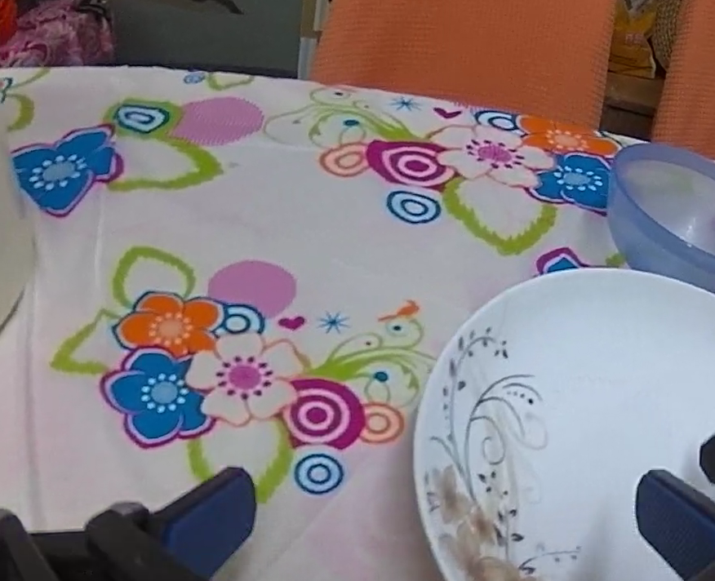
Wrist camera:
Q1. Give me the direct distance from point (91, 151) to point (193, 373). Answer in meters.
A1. 0.163 m

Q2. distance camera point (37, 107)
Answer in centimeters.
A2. 33.3 cm

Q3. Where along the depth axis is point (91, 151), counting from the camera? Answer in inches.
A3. 11.7 in

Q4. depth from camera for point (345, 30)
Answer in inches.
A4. 28.1 in

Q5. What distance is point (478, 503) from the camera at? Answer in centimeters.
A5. 15.6 cm

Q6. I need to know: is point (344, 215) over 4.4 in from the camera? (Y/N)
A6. Y

